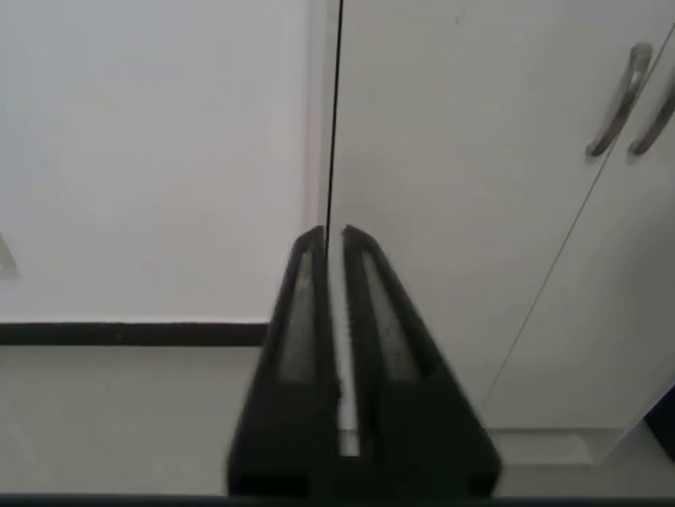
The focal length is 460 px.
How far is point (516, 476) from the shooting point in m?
0.925

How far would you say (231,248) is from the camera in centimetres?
87.0

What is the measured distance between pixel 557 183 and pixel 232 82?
46.3 cm

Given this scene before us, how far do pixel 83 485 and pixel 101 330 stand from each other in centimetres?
31.9

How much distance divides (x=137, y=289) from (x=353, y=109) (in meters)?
0.699

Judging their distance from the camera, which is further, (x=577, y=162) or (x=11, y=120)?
(x=11, y=120)

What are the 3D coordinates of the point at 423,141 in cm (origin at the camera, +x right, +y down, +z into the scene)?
(7.8, -10.3, 43.3)

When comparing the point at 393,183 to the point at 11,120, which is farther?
the point at 11,120

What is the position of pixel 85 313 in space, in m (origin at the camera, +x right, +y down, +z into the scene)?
(-0.553, 0.130, 0.944)

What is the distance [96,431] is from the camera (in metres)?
0.869

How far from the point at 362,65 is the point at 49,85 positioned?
53.0 centimetres

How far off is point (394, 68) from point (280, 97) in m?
0.349

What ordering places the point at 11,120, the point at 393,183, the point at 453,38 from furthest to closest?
the point at 11,120, the point at 393,183, the point at 453,38

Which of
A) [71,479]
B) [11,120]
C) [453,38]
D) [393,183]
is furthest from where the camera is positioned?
[71,479]

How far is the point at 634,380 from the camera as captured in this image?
2.468 ft

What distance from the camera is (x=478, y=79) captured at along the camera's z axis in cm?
40.1

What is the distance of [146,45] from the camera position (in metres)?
0.628

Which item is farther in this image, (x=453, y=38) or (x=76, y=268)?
(x=76, y=268)

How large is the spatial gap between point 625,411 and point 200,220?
81.1 centimetres

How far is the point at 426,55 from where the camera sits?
381 millimetres

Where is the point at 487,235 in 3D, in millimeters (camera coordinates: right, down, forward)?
(162, -19, 521)

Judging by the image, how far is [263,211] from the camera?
0.822 m

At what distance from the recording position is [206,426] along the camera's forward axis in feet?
2.965
